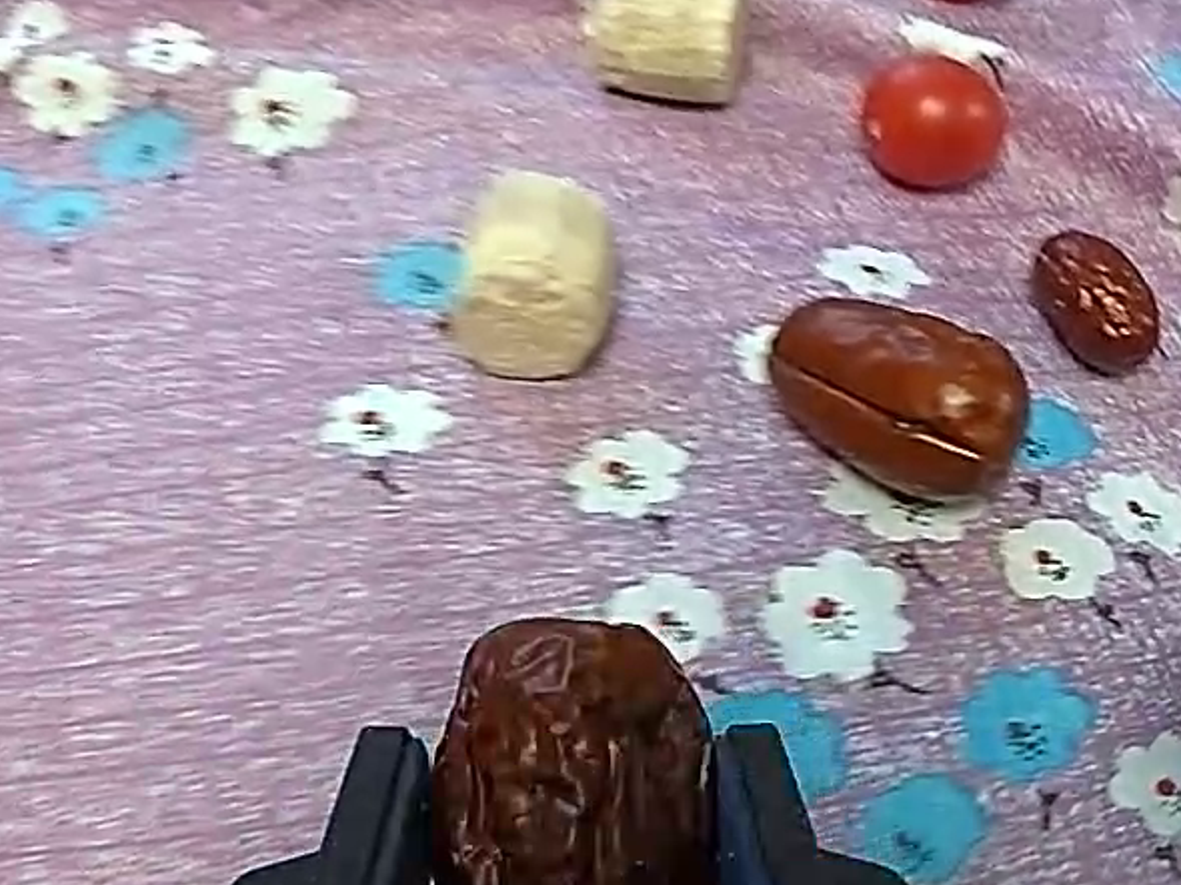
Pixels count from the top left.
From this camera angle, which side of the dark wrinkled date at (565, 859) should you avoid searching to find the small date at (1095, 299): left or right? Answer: Left
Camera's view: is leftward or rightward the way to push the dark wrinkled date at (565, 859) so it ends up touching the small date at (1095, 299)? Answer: Rightward
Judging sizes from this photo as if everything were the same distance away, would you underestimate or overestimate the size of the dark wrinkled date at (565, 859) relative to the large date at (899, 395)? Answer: Overestimate
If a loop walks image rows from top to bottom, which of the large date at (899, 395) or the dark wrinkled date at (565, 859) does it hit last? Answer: The dark wrinkled date
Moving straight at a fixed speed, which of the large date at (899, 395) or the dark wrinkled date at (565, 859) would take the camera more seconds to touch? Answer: The large date
